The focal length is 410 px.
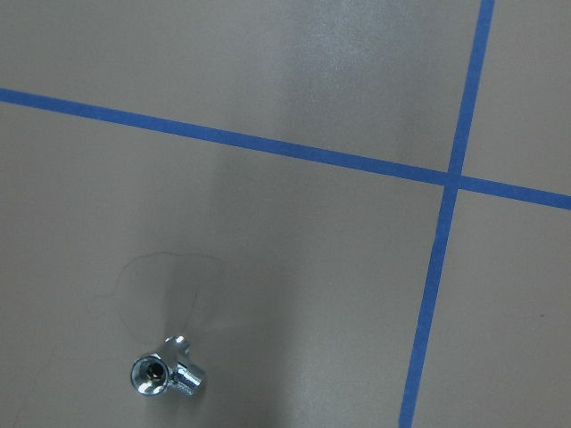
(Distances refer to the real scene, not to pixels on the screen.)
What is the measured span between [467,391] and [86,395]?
0.288m

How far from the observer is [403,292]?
0.308 metres

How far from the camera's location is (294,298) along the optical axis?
311 millimetres

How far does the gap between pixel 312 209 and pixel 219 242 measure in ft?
0.247

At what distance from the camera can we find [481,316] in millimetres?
306

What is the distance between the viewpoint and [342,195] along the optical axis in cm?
31.1

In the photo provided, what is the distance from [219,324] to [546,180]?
10.54 inches

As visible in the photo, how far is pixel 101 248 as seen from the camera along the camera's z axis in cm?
31.5

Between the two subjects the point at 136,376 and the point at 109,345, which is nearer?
the point at 136,376

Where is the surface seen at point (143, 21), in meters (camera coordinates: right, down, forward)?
(-0.110, -0.148, 0.317)

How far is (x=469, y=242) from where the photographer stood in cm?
30.7

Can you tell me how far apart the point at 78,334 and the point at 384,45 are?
0.321 m

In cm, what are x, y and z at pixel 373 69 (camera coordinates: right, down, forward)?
(6.6, -10.8, 31.1)

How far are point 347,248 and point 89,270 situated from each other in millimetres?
198

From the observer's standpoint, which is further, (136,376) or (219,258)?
(219,258)

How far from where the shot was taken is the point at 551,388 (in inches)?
11.95

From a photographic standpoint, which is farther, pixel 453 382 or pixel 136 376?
pixel 453 382

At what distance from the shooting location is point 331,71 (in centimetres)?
31.2

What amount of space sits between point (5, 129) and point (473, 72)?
36.1 centimetres

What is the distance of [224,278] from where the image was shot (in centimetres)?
31.2

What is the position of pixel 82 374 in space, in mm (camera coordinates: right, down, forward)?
(-155, 124, 314)
